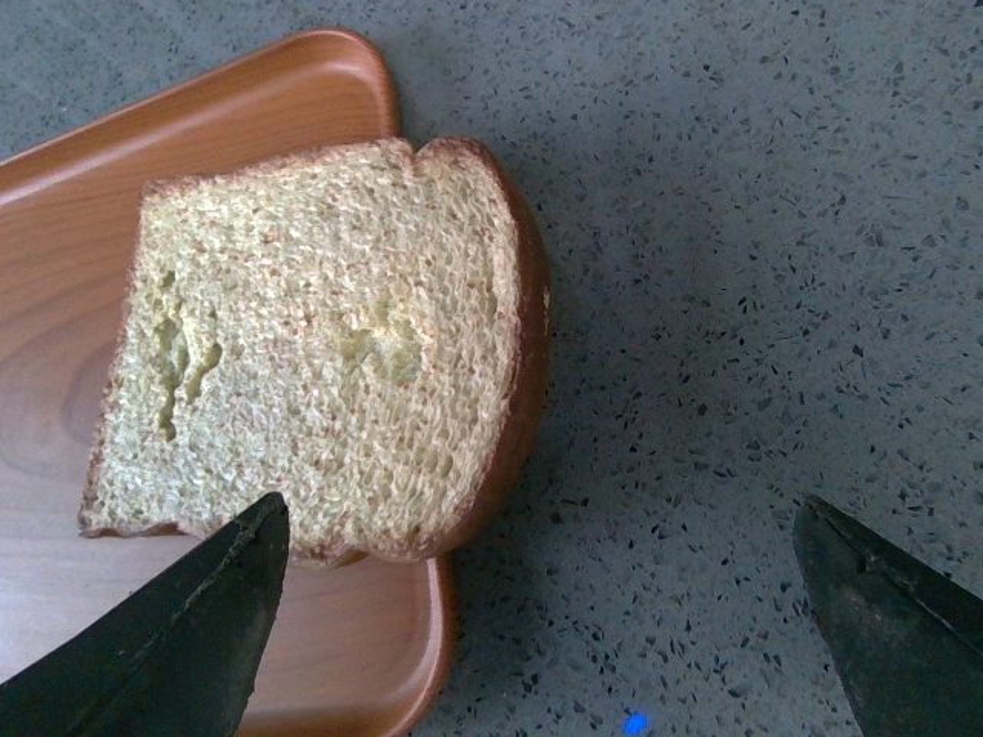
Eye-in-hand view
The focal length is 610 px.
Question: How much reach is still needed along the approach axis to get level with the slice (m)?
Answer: 0.055 meters

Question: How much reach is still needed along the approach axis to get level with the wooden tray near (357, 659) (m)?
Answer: 0.027 meters

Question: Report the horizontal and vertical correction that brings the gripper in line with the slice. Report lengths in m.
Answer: 0.046 meters left, 0.004 meters up

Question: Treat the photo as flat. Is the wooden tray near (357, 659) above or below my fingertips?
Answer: below

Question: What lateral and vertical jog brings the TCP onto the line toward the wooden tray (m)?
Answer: 0.044 meters left, 0.078 meters down

